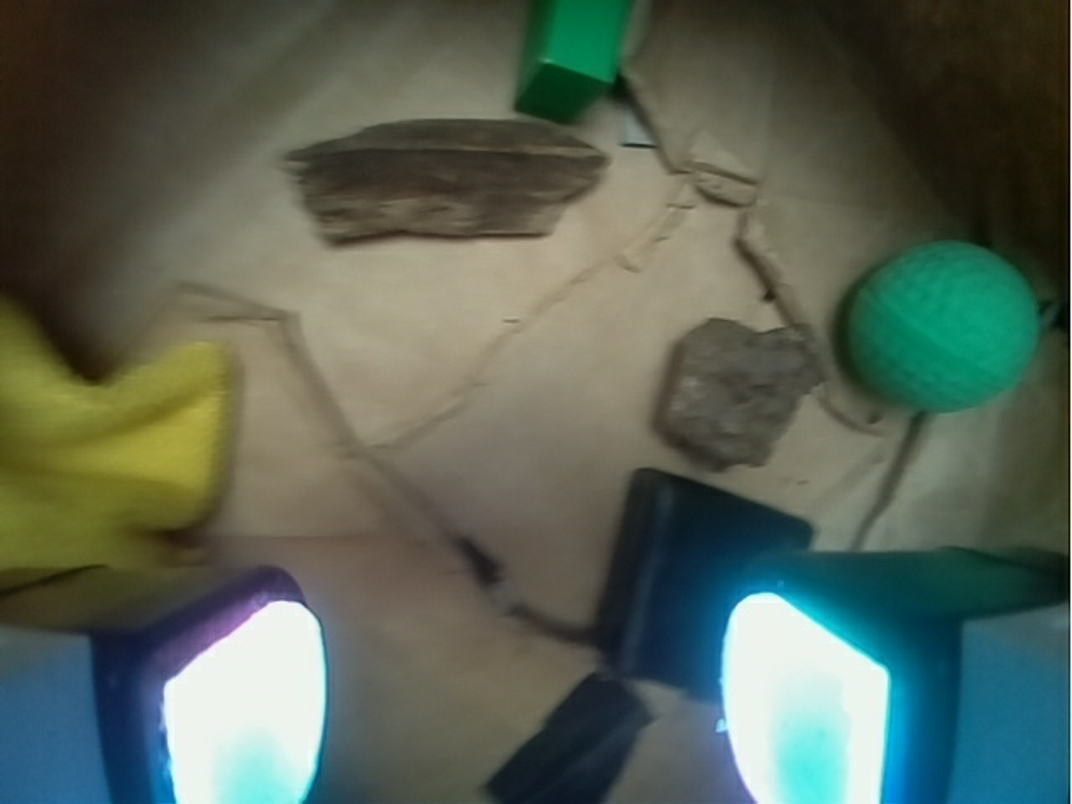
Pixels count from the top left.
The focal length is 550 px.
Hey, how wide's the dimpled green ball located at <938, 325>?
4.1 cm
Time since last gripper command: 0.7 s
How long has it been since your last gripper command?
0.7 seconds.
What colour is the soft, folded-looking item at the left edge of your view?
Yellow.
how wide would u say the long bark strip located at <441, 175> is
2.5 cm
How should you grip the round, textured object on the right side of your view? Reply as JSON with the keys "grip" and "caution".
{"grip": "close the fingers evenly on opposite sides, across its middle", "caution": "it may roll away if nudged, so approach it slowly"}
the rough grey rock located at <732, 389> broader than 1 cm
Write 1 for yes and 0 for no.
1
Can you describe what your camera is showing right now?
My two brightly glowing gripper fingers are over a tan surface scattered with a green ball, a green block, a yellow cloth-like item, a rough grey lump, a brown piece of bark or wood, some dark boxy objects and thin twigs.
